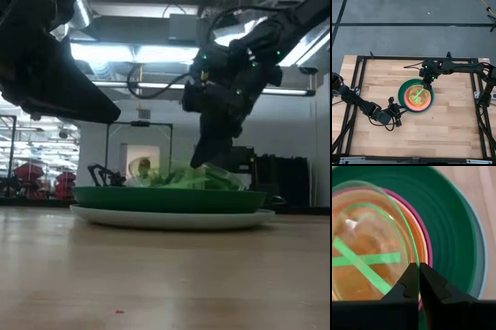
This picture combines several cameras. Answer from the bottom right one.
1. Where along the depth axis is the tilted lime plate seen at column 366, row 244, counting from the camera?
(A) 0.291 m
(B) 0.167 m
B
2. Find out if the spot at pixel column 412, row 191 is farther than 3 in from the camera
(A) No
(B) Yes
B
